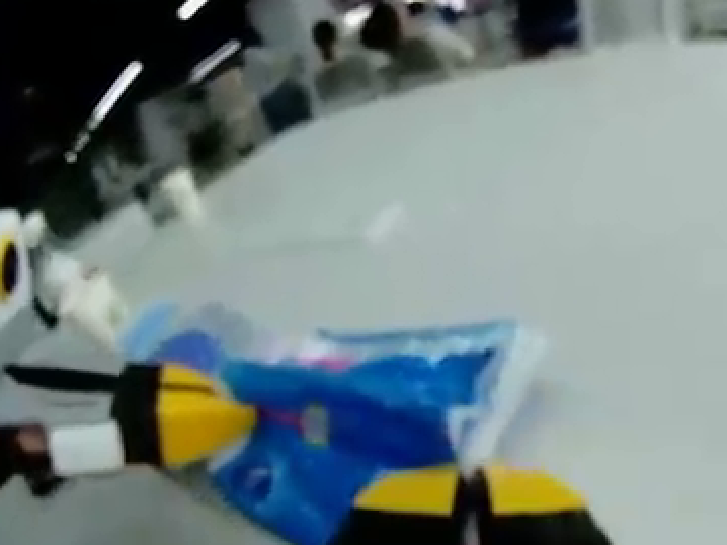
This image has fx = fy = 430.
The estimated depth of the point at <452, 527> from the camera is 8 centimetres.
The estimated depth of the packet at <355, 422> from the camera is 15 centimetres.
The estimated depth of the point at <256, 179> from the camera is 81 centimetres.
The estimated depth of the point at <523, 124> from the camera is 43 centimetres.
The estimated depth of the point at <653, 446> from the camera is 12 centimetres.
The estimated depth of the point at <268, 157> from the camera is 97 centimetres.
